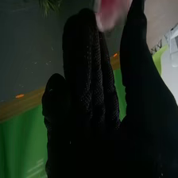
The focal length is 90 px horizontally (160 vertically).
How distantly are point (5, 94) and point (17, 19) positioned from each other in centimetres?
16.4

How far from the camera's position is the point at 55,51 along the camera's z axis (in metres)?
0.18

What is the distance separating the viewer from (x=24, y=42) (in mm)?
134

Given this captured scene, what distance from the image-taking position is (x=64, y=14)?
0.13 meters

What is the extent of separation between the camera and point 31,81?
0.22 meters

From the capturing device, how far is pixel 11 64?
156mm

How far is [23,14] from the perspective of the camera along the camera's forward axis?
4.24 inches

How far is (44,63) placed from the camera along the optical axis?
0.615 ft

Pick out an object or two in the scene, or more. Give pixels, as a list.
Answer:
- pink flower [109, 13]
- green sprig [49, 5]

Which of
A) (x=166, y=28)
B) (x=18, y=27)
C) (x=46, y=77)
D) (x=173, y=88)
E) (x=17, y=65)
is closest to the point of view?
(x=18, y=27)

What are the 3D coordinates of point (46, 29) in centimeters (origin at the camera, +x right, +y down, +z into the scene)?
(-6.5, -5.0, 13.5)

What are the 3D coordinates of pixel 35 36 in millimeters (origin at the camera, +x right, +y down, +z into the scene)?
(-83, -44, 136)

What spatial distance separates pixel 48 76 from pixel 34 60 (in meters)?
0.07

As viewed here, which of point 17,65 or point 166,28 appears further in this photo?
point 166,28

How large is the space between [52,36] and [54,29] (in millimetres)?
11

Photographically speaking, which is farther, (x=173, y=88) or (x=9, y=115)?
(x=173, y=88)

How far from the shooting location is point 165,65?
2333 mm

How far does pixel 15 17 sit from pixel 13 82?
0.399ft
